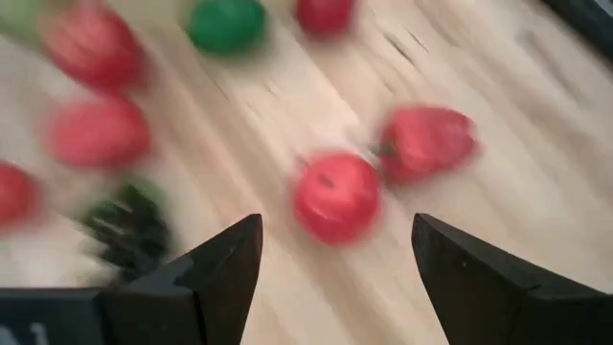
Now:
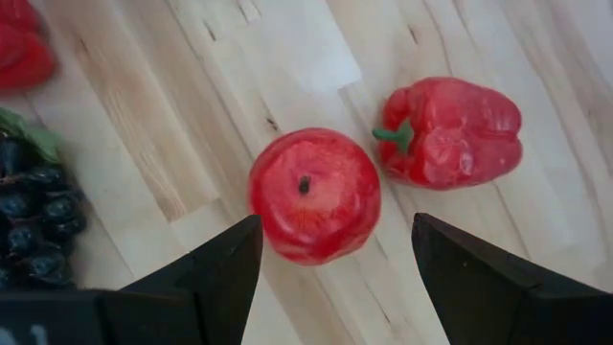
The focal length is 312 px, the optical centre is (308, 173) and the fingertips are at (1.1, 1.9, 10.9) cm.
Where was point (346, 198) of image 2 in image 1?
[354, 190]
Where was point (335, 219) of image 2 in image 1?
[348, 204]
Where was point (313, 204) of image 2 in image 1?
[333, 197]
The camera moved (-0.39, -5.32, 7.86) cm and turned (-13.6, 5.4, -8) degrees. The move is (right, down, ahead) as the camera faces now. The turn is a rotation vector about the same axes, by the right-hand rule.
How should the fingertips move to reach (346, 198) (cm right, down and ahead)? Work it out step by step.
In image 1: (354, 190)
Lens distortion: small
Without the rotation = (354, 190) rotated by (13.6, -5.4, 8) degrees = (327, 120)
Shift in y = 120 - 198 = -78 px
Pixels from centre = 120 - 173 = -53 px
Depth = (focal length × move down - pixels from centre × move ahead) / shift = (312 × (-5.32) - (-53) × 7.86) / (-78) = (-1659.84 - (-416.58)) / (-78) = -1243.26 / (-78) = 15.9 cm
Right of the camera = (x - centre x) × depth / focal length = (346 - 308) × 15.9 / 312 = 1.9 cm
Down from the camera = (y - centre y) × depth / focal length = (198 - 173) × 15.9 / 312 = 1.3 cm
Offset = (right, down, depth) - fingertips = (1.9, 1.3, 15.9) - (1.1, 1.9, 10.9) = (0.8, -0.6, 5.0) cm
Between the fingers? no
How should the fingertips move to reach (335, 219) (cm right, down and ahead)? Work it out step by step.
In image 1: (348, 204)
Lens distortion: small
Without the rotation = (348, 204) rotated by (13.6, -5.4, 8) degrees = (319, 133)
Shift in y = 133 - 219 = -86 px
Pixels from centre = 133 - 173 = -40 px
Depth = (focal length × move down - pixels from centre × move ahead) / shift = (312 × (-5.32) - (-40) × 7.86) / (-86) = (-1659.84 - (-314.4)) / (-86) = -1345.44 / (-86) = 15.6 cm
Right of the camera = (x - centre x) × depth / focal length = (335 - 308) × 15.6 / 312 = 1.3 cm
Down from the camera = (y - centre y) × depth / focal length = (219 - 173) × 15.6 / 312 = 2.3 cm
Offset = (right, down, depth) - fingertips = (1.3, 2.3, 15.6) - (1.1, 1.9, 10.9) = (0.2, 0.4, 4.7) cm
Between the fingers? no
